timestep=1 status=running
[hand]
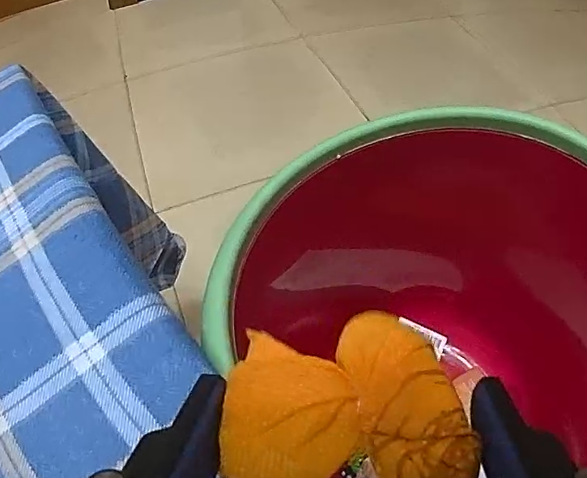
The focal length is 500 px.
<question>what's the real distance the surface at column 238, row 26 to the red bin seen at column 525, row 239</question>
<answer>Looks like 127.7 cm.</answer>
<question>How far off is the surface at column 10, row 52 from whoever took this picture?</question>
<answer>Roughly 139.8 cm.</answer>
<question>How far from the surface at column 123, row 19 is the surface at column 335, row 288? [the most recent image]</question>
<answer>~144.0 cm</answer>
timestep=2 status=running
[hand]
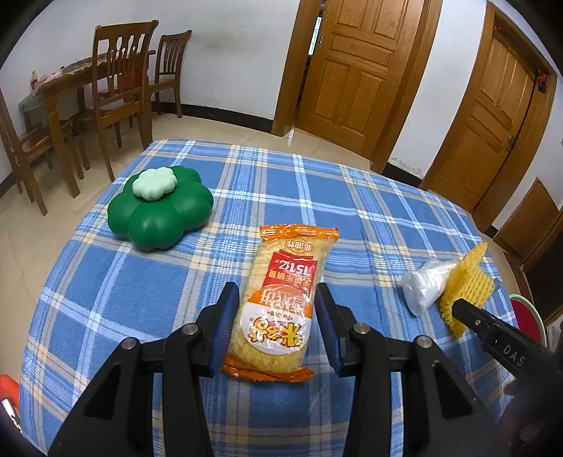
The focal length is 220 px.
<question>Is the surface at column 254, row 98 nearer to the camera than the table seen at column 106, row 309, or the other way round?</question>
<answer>The nearer one is the table seen at column 106, row 309.</answer>
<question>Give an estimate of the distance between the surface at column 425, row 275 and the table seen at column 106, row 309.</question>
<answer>Close to 24.6 cm.</answer>
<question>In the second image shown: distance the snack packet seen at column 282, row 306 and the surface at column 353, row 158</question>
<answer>Approximately 184.7 cm.</answer>
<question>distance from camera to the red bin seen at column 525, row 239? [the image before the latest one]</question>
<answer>Its depth is about 31.9 cm.</answer>
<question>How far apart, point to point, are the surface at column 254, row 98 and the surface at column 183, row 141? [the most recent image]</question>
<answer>It's about 163.0 cm.</answer>
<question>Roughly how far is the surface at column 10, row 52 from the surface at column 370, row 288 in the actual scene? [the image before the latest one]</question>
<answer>Straight line: 157.6 cm.</answer>
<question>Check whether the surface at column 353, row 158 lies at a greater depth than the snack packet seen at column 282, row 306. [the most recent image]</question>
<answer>Yes</answer>
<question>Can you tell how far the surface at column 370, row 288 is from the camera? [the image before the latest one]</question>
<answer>Looks like 40.4 cm.</answer>
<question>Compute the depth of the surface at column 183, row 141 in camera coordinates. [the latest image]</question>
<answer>Somewhere near 27.7 cm.</answer>
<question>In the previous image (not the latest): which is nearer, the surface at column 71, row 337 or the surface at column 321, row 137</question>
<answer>The surface at column 71, row 337 is in front.</answer>
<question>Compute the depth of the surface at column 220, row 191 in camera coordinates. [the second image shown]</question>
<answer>Its depth is about 21.2 cm.</answer>
